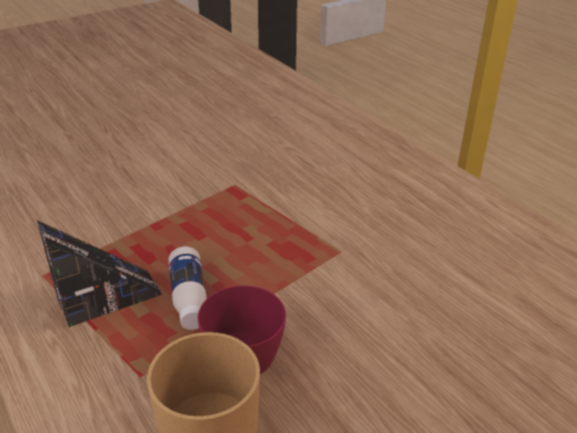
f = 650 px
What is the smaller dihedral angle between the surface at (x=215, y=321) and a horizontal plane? 77°
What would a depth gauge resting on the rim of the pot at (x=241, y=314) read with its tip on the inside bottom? 0.065 m
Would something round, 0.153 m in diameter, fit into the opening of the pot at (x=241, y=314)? no
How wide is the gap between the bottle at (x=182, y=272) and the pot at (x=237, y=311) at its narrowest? 0.018 m
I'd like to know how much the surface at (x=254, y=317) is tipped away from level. 76°
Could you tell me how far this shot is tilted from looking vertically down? 55°
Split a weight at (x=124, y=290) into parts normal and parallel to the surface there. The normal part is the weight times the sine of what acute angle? 0°
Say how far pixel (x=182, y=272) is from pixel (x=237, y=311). 0.098 m
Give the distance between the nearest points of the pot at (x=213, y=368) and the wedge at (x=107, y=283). 0.181 m
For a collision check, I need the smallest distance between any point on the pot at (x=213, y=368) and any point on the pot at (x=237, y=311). 0.011 m
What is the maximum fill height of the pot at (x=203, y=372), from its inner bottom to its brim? 0.090 m
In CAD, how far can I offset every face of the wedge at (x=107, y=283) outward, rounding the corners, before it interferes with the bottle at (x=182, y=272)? 0.020 m
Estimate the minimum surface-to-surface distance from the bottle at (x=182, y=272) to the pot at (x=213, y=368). 0.099 m
